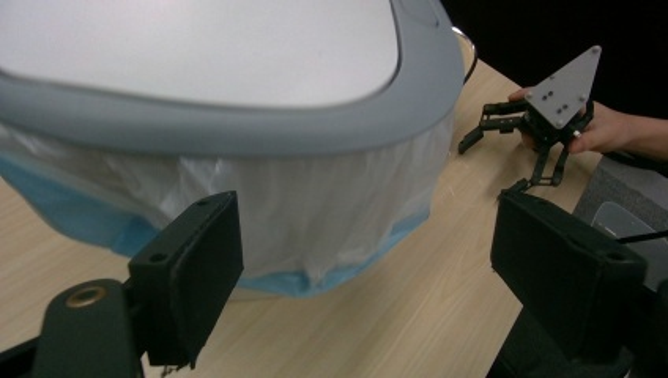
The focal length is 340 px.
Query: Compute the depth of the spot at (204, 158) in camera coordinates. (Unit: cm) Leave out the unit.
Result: 11.1
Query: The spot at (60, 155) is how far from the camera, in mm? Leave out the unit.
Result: 108
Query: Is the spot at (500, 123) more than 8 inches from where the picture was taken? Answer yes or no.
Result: yes
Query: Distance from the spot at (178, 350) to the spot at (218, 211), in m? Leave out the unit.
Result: 0.032
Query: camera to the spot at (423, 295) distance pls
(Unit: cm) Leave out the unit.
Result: 35.5
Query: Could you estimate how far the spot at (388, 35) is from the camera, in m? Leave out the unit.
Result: 0.158
